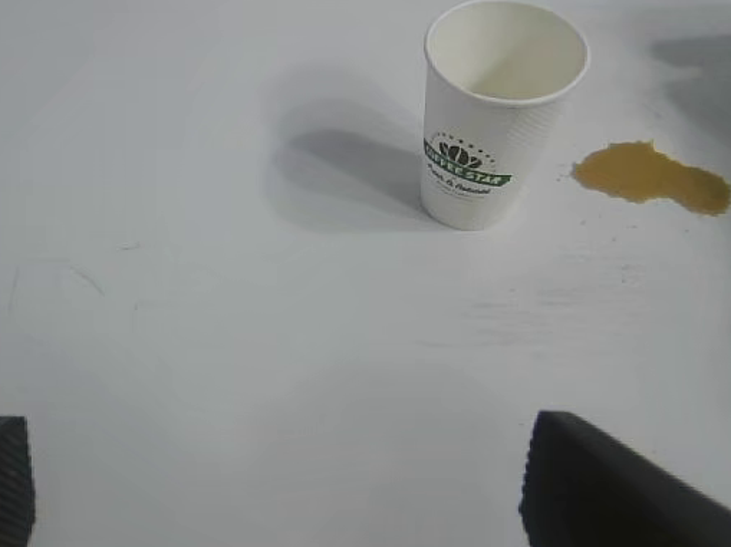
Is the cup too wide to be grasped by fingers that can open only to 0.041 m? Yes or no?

Yes

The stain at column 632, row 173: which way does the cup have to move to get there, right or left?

Right

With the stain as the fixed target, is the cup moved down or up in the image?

Down

